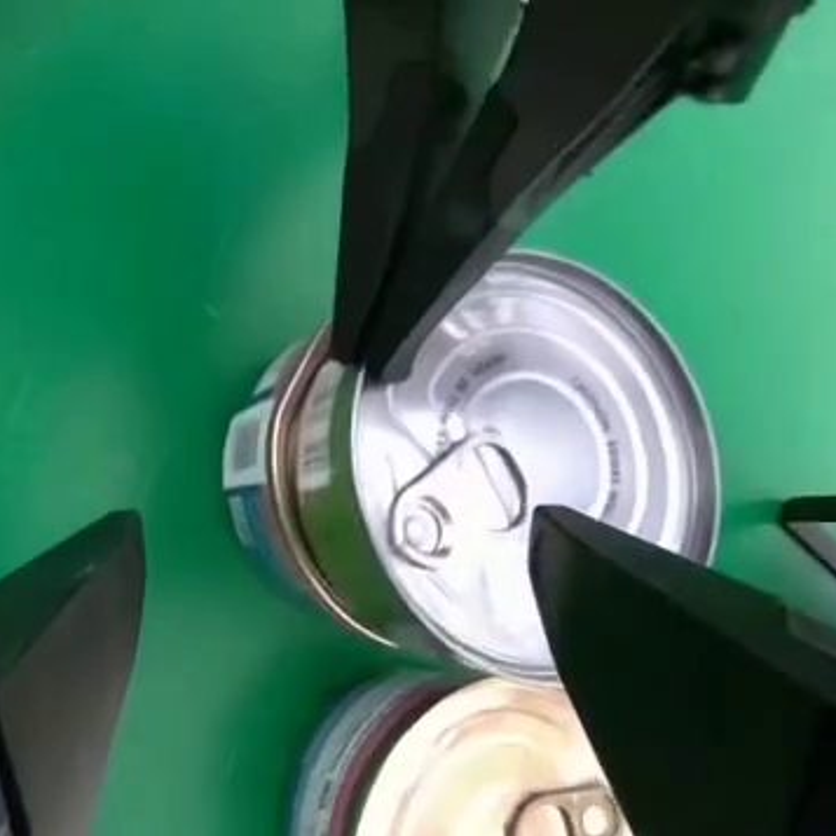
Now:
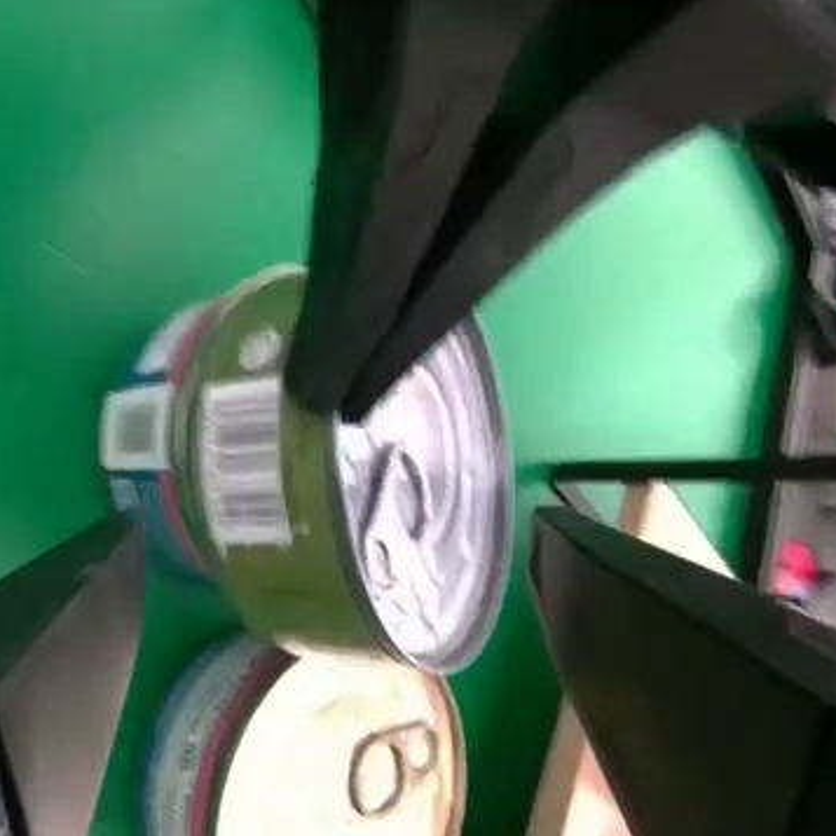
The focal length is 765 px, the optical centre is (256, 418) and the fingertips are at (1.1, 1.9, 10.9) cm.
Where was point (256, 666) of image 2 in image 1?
[400, 702]
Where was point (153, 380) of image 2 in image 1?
[263, 397]
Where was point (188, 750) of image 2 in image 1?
[326, 788]
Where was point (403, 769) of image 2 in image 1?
[575, 835]
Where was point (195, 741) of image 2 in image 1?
[333, 778]
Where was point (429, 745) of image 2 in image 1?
[608, 813]
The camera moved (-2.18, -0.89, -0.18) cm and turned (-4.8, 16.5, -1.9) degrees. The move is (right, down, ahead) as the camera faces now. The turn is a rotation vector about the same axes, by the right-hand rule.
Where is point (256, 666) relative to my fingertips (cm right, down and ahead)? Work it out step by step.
In image 1: (400, 702)
Lens distortion: small
With the camera's turn undone = (400, 702) rotated by (4.8, -16.5, 1.9) degrees = (169, 629)
Parallax in x = 169 - 256 = -87 px
Pixels from centre = 169 - 256 = -87 px
Depth = (focal length × move right - pixels from centre × move ahead) / parallax = (765 × (-2.18) - (-87) × (-0.18)) / (-87) = (-1667.7 - 15.66) / (-87) = -1683.36 / (-87) = 19.3 cm
Right of the camera = (x - centre x) × depth / focal length = (256 - 256) × 19.3 / 765 = 0.0 cm
Down from the camera = (y - centre y) × depth / focal length = (666 - 418) × 19.3 / 765 = 6.3 cm
From the fingertips = (right, down, depth) - fingertips = (0.0, 6.3, 19.3) - (1.1, 1.9, 10.9) = (-1.1, 4.4, 8.4) cm
Between the fingers? no
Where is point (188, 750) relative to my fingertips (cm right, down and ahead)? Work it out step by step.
In image 1: (326, 788)
Lens distortion: small
With the camera's turn undone = (326, 788) rotated by (4.8, -16.5, 1.9) degrees = (94, 716)
Parallax in x = 94 - 188 = -94 px
Pixels from centre = 94 - 256 = -162 px
Depth = (focal length × move right - pixels from centre × move ahead) / parallax = (765 × (-2.18) - (-162) × (-0.18)) / (-94) = (-1667.7 - 29.16) / (-94) = -1696.86 / (-94) = 18.1 cm
Right of the camera = (x - centre x) × depth / focal length = (188 - 256) × 18.1 / 765 = -1.6 cm
Down from the camera = (y - centre y) × depth / focal length = (750 - 418) × 18.1 / 765 = 7.9 cm
From the fingertips = (right, down, depth) - fingertips = (-1.6, 7.9, 18.1) - (1.1, 1.9, 10.9) = (-2.7, 6.0, 7.2) cm
Between the fingers? no
